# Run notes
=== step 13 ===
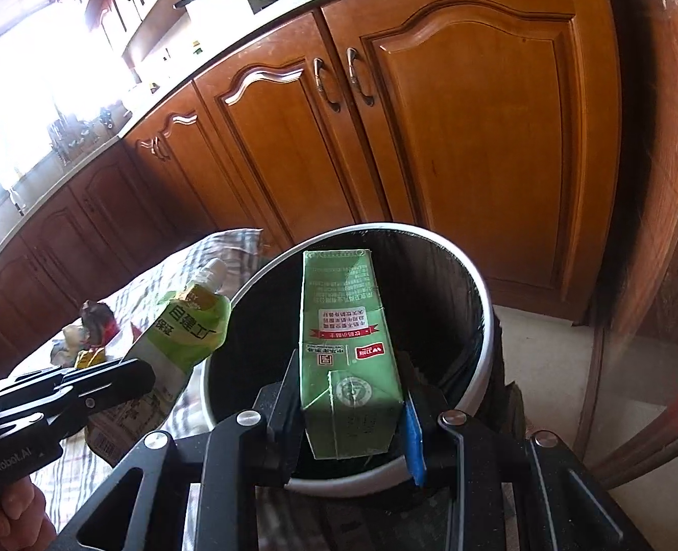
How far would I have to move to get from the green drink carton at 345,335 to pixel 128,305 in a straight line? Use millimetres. 406
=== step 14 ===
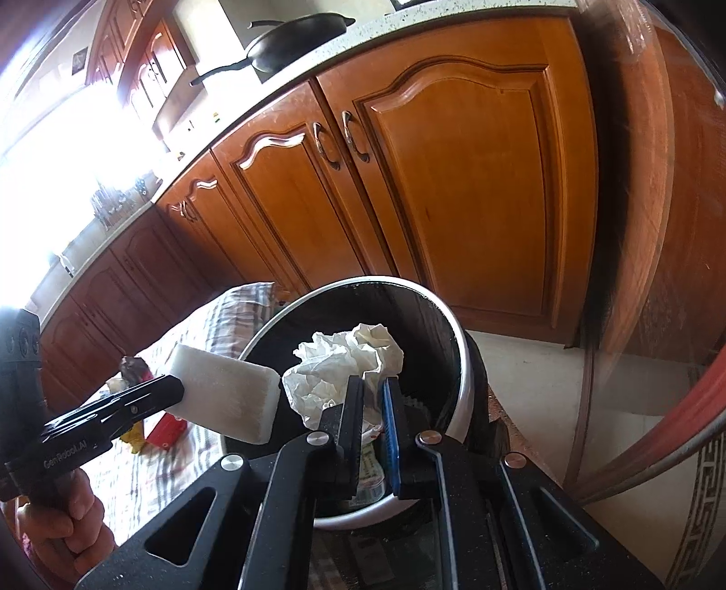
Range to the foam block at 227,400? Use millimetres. 147
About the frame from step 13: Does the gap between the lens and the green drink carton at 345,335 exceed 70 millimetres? yes
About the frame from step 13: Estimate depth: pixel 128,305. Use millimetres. 378
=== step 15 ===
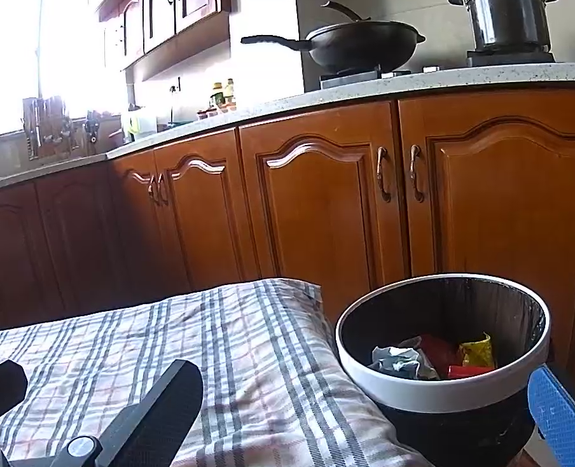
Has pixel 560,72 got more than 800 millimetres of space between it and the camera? no
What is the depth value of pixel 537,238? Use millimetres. 605
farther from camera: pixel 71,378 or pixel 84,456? pixel 71,378
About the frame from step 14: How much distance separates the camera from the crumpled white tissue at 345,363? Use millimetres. 127
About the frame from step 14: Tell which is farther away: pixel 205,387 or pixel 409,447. pixel 205,387
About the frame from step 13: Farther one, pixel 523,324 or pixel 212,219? pixel 212,219
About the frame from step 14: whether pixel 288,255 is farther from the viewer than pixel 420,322 yes
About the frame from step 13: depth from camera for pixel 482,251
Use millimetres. 599
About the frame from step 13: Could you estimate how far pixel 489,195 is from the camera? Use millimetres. 498
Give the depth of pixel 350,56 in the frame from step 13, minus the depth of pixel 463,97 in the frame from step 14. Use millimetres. 120
